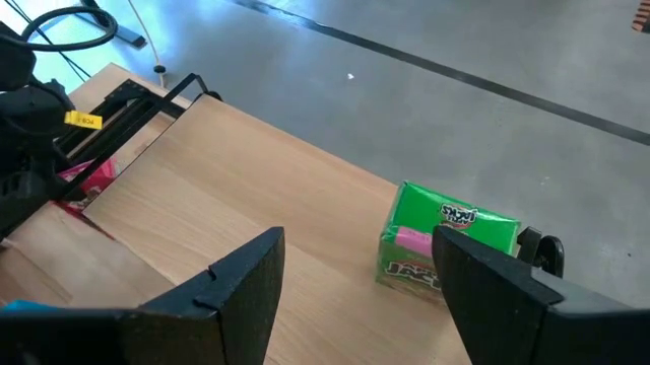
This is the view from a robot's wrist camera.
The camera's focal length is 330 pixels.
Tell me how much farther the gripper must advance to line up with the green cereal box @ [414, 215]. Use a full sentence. The green cereal box @ [414, 215] lies ahead of the gripper tips, along the gripper axis, by 77 millimetres.
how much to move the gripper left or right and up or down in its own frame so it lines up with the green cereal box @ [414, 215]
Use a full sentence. In the gripper's own frame, pointing the fingers straight at the green cereal box @ [414, 215] calls for a shift of 37 millimetres right and 29 millimetres down.
